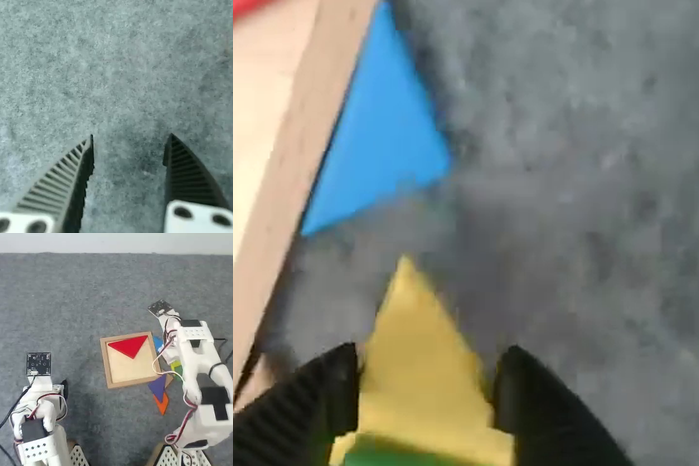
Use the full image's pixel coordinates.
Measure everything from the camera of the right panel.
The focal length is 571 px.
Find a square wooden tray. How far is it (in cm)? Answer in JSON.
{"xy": [299, 195], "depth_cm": 11.6}
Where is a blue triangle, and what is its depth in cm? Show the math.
Position in the image: (377, 159)
Edges: (339, 116), (449, 153)
Size in the image = sqrt((449 - 339)**2 + (153 - 116)**2) = 116 px
Real size ~ 2.3 cm
Distance from the camera = focal length * real size / size in the image = 571 * 2.3 / 116 = 11.3 cm
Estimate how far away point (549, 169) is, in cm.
12.5
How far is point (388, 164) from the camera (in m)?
0.113
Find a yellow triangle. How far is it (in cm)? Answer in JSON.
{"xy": [421, 373], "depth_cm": 13.1}
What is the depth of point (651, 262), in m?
0.133
